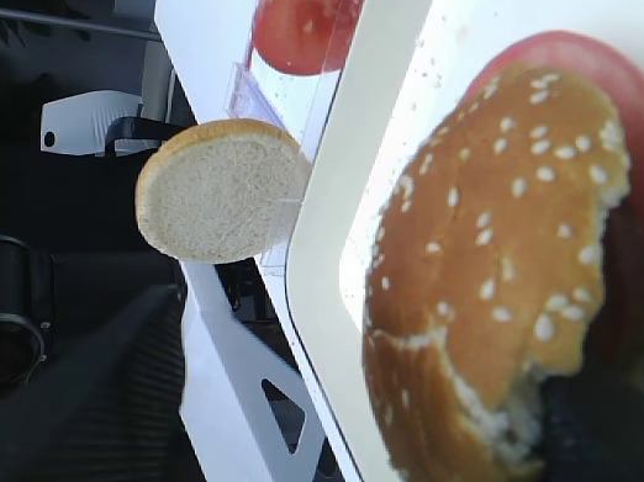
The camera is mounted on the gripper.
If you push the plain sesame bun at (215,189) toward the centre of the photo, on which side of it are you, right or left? left
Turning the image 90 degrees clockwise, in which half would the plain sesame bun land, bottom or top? top
